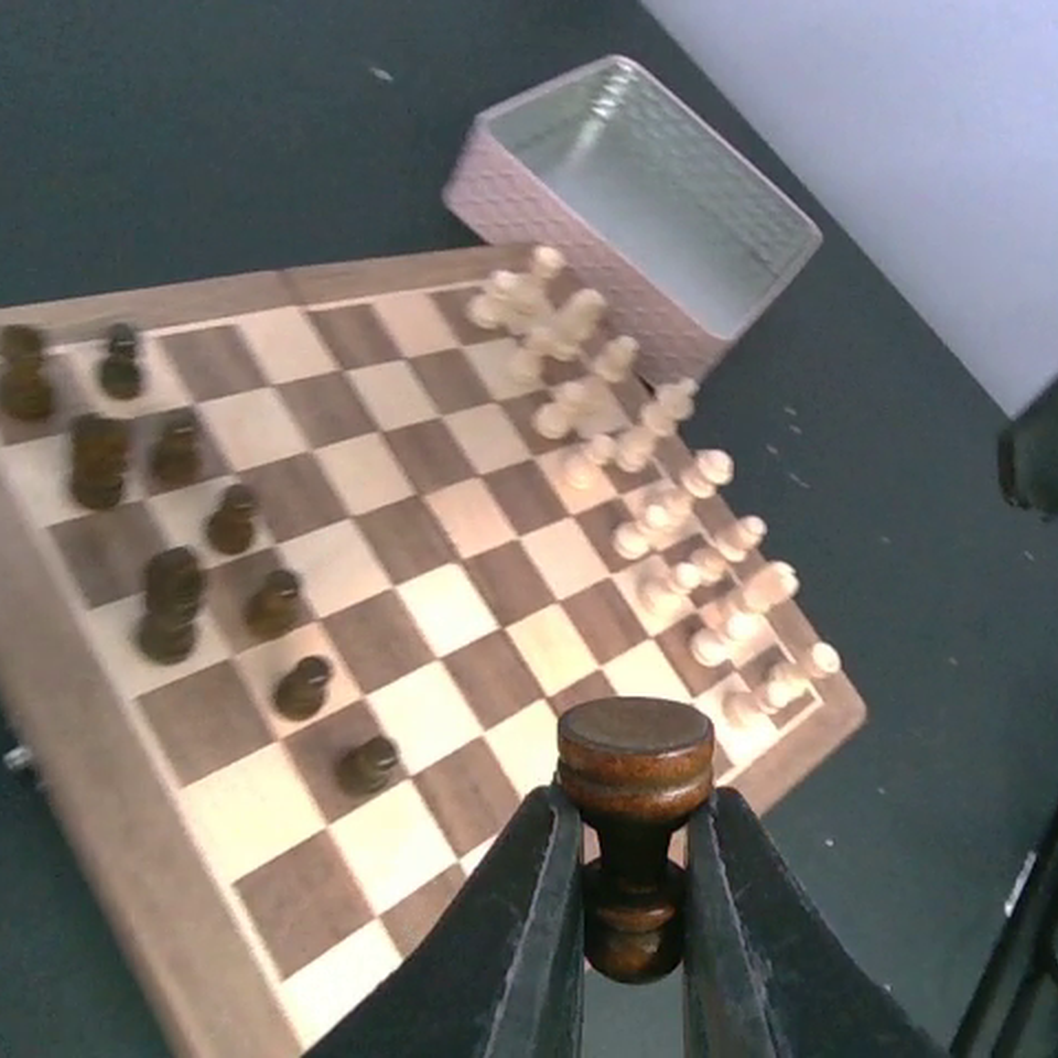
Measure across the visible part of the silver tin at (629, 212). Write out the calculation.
True size: about 19.4 cm
Endpoints: (505, 102), (753, 321)
Size in pixels = sqrt((753 - 505)^2 + (321 - 102)^2) = 331 px
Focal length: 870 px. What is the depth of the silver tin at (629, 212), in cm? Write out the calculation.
Distance = focal length * true size / size in pixels = 870 * 19.4 / 331 = 51.0 cm
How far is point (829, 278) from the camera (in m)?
0.63
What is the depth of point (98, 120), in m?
0.38
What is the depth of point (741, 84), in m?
0.73
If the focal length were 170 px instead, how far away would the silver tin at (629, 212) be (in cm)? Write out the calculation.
Distance = focal length * true size / size in pixels = 170 * 19.4 / 331 = 10.0 cm
